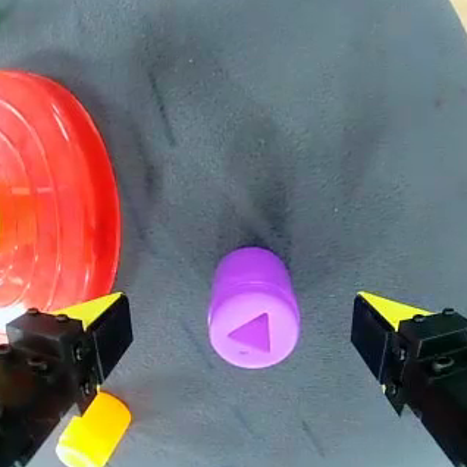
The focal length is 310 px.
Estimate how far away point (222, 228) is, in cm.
14.4
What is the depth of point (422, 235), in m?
0.14
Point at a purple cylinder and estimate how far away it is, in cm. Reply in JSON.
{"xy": [256, 310], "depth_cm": 9.2}
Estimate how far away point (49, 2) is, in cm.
14.1
